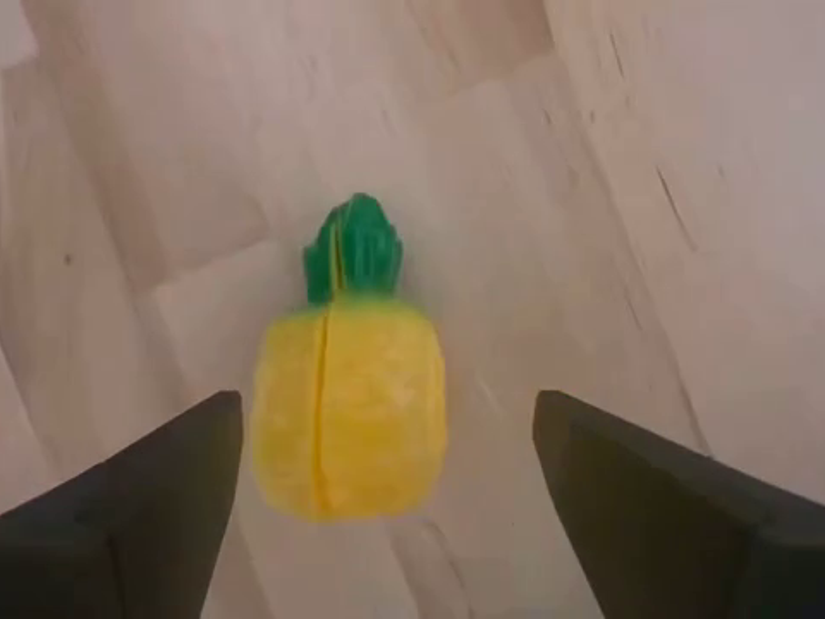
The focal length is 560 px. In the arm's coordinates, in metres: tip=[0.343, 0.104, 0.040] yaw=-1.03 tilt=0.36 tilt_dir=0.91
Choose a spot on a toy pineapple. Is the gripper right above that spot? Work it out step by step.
Toy pineapple: at (351, 432)
Spot straight below the gripper: (399, 398)
Error right in the picture ≈ -0.010 m
Error up in the picture ≈ -0.008 m
Picture right, in the arm's axes = (cos(yaw), sin(yaw)) = (cos(-1.03), sin(-1.03)) = (0.515, -0.857)
Picture up, in the arm's axes = (-sin(yaw), cos(yaw)) = (0.857, 0.515)
Move = error right × picture right + error up × picture up = -0.010 × (0.515, -0.857) + (-0.008) × (0.857, 0.515) = (-0.012, 0.004) m
Target = tip + move = (0.343, 0.104) + (-0.012, 0.004) = (0.331, 0.108) m
Length of the move = √((-0.012)² + 0.004²) = 0.013 m
Lined up (within 0.02 m)? 0.013 < 0.02, so yes
